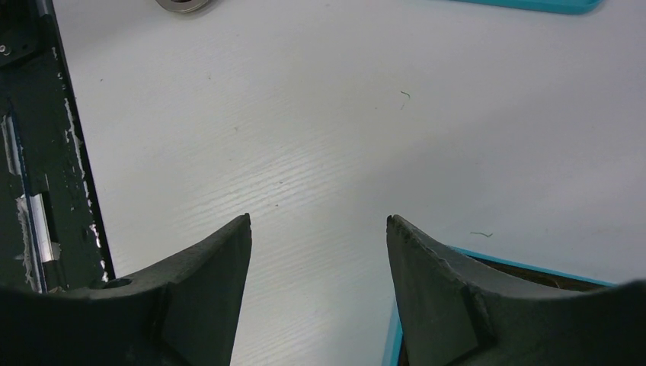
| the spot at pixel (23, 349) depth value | 1.6 in |
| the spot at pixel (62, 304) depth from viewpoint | 1.7 in |
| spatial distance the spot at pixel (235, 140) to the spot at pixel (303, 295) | 6.0 in |
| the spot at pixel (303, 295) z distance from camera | 10.6 in |
